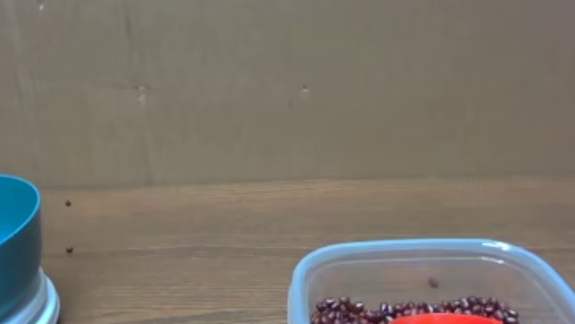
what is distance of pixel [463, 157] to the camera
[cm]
around 62.3 cm
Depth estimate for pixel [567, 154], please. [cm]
around 62.1 cm
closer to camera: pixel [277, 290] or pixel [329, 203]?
pixel [277, 290]
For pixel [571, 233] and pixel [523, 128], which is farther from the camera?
pixel [523, 128]
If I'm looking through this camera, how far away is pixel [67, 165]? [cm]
around 62.6 cm
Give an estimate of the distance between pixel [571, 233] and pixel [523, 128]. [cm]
around 15.6 cm
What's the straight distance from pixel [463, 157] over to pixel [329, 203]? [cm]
around 17.7 cm
